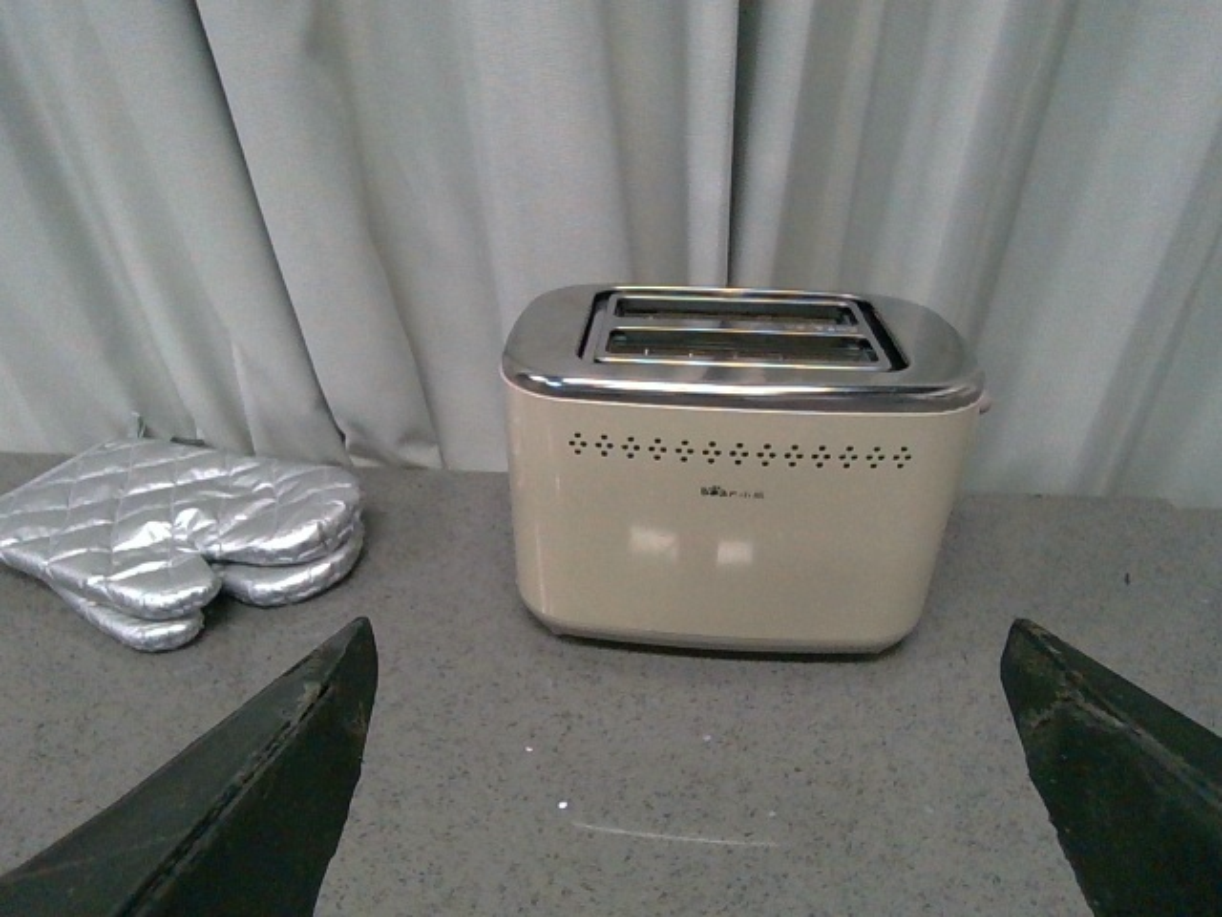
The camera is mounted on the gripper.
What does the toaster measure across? Width-wise, the toaster comes in at 9.2 inches.
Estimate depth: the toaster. Along the camera's viewing axis, the toaster is 15.0 inches out.
